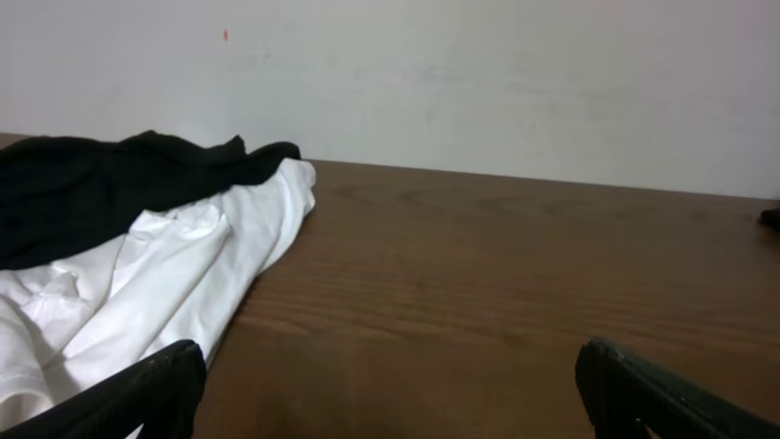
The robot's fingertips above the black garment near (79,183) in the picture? no
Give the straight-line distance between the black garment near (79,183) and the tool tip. 426 mm
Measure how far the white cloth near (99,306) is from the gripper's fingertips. 275 mm
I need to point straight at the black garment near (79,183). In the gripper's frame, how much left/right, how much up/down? 307 mm left, then 65 mm down
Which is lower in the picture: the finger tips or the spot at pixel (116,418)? the spot at pixel (116,418)
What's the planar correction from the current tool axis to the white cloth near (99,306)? 206 mm left, then 104 mm down
